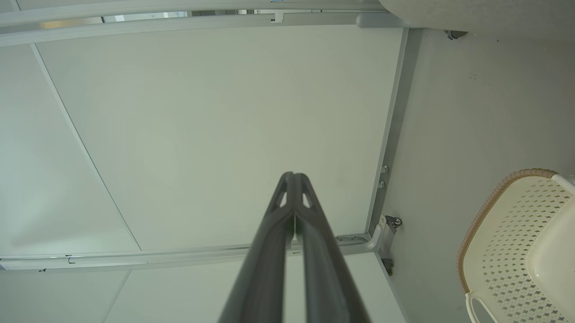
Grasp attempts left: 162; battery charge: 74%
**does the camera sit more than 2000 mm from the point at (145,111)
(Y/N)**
N

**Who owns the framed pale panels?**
The photo does not show who owns the framed pale panels, so this cannot be determined.

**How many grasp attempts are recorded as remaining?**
There are 162 grasp attempts remaining.

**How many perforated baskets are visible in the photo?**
One basket.

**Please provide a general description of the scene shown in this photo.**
The view is turned on its side and shows large, pale, smooth panels held in a metallic frame with wheels. Perforated cream-coloured material with a tan rim is partly visible at the lower right, against a plain grey surface. Dark gripper fingers extend into the view from the bottom edge.

